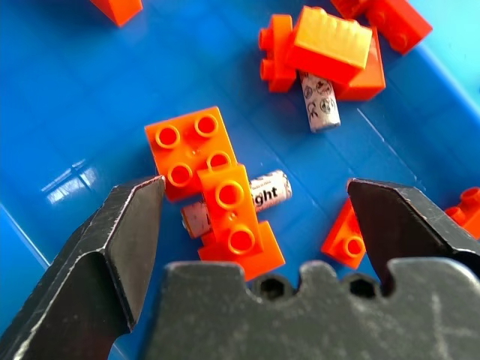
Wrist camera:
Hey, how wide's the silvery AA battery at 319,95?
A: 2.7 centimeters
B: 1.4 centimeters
B
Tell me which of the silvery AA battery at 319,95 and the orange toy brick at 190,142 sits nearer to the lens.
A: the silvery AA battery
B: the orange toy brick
B
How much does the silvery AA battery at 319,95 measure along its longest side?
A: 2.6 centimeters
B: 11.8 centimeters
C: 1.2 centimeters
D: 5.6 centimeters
A
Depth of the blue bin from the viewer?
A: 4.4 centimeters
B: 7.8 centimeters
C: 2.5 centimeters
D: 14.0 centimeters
D
